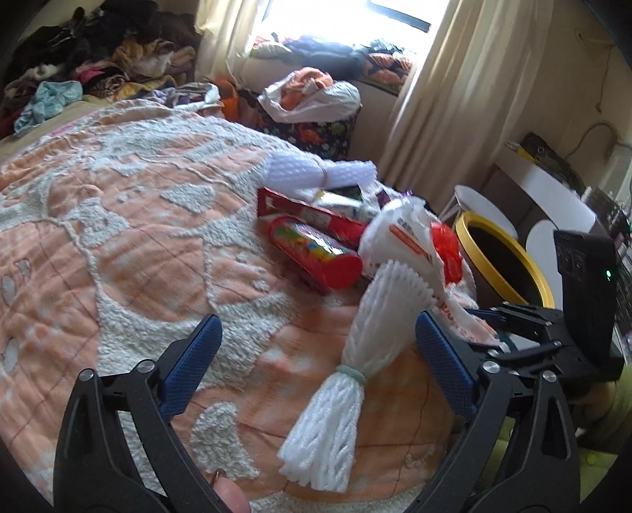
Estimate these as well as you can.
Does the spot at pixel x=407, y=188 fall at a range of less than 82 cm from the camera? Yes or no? no
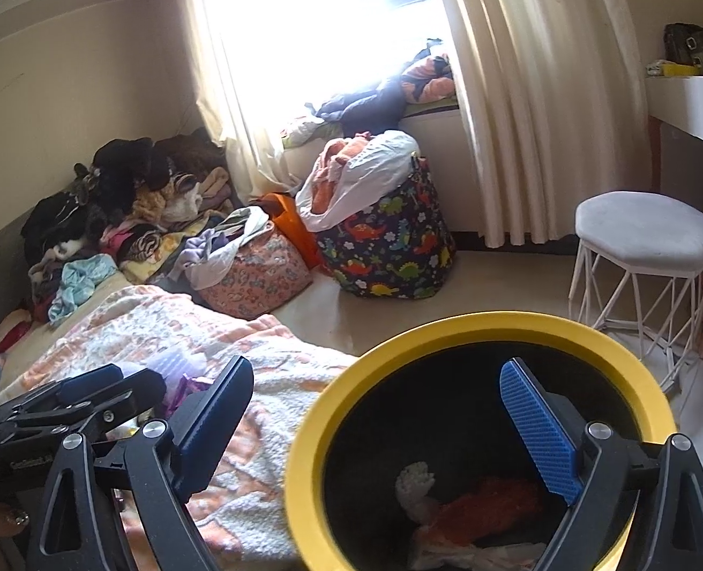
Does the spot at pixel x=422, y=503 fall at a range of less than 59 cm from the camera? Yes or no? yes
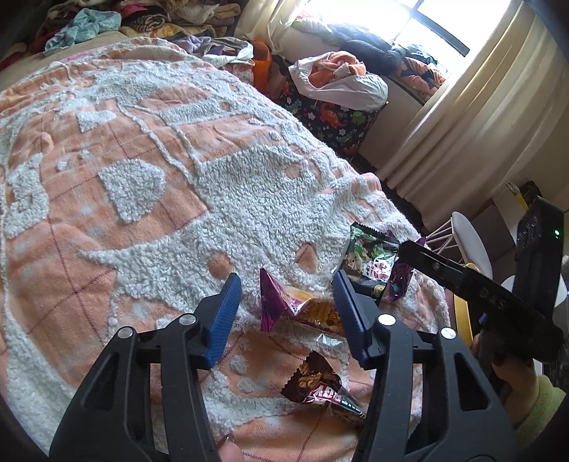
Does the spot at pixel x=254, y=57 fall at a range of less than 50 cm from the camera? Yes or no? no
